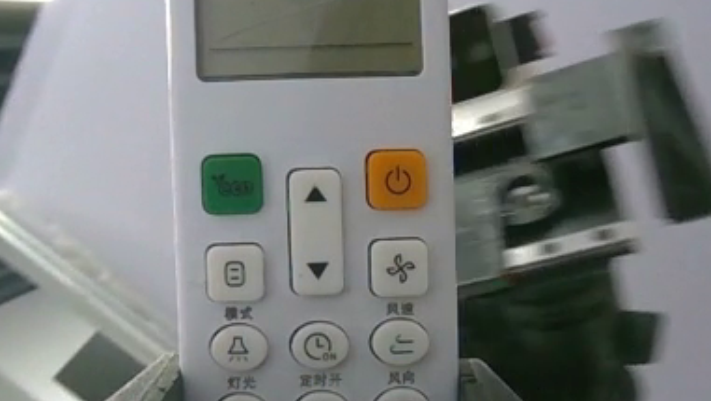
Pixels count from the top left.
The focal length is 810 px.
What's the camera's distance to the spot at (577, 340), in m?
0.365 meters from the camera.
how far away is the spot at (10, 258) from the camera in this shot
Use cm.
About 94.5 centimeters from the camera.
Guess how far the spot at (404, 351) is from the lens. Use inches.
About 4.9 inches.
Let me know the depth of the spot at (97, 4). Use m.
Roughly 0.879 meters.
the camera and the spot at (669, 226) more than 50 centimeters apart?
yes
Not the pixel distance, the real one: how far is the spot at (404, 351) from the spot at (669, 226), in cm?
Approximately 63.0 centimeters.
